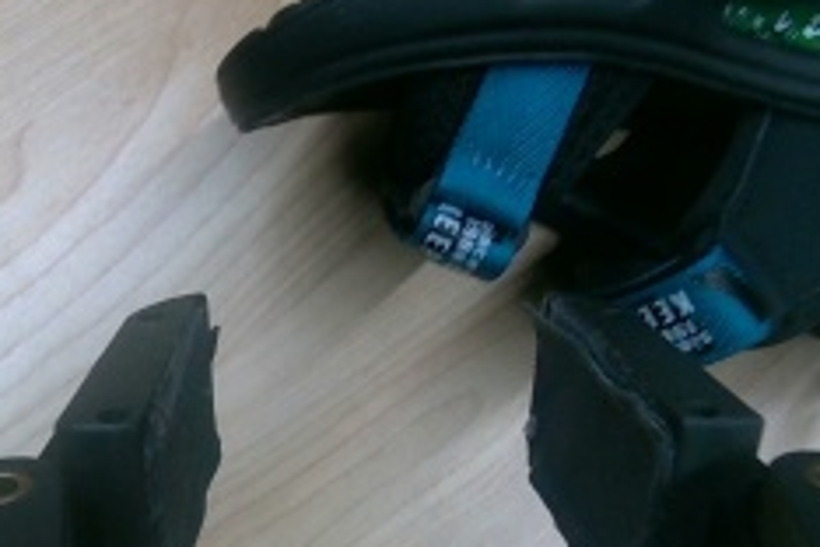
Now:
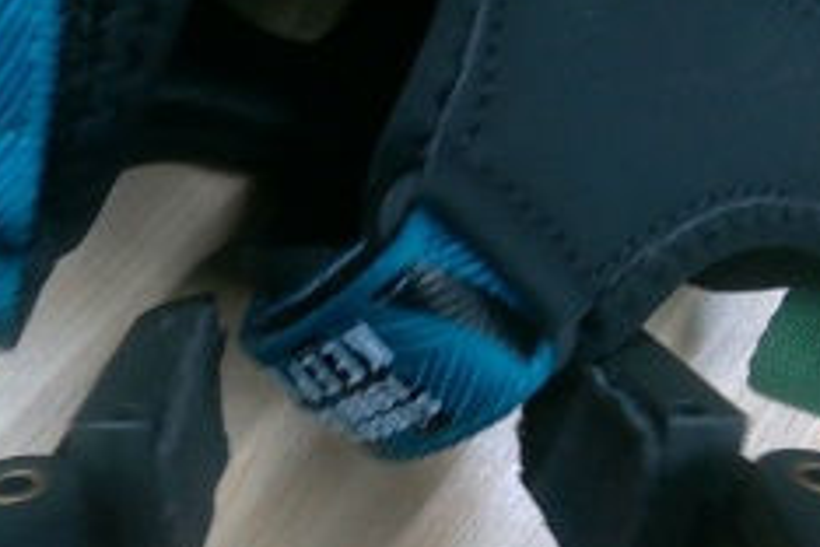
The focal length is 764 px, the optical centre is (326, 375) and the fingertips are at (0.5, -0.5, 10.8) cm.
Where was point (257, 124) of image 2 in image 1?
[586, 216]
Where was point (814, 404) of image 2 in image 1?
out of view
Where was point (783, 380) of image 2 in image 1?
out of view
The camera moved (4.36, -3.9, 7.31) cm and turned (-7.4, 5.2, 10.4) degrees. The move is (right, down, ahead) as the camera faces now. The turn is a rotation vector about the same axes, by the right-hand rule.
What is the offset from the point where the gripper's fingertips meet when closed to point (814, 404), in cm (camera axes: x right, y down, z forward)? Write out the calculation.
In image 1: out of view, so can't triangulate
Depth ≈ 11.3 cm
Right of the camera = (x − centre x) × depth ÷ focal length = (814 − 326) × 11.3 ÷ 764 = 7.2 cm
Down from the camera = (y − centre y) × depth ÷ focal length = (404 − 375) × 11.3 ÷ 764 = 0.4 cm
Offset = (right, down, depth) − fingertips = (7.2, 0.4, 11.3) − (0.5, -0.5, 10.8) = (6.7, 0.9, 0.5) cm
Between the fingers? no
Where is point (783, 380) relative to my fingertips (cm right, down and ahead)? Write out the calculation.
In image 1: out of view, so can't triangulate
Depth ≈ 11.5 cm
Right of the camera = (x − centre x) × depth ÷ focal length = (783 − 326) × 11.5 ÷ 764 = 6.9 cm
Down from the camera = (y − centre y) × depth ÷ focal length = (380 − 375) × 11.5 ÷ 764 = 0.1 cm
Offset = (right, down, depth) − fingertips = (6.9, 0.1, 11.5) − (0.5, -0.5, 10.8) = (6.4, 0.6, 0.7) cm
Between the fingers? no
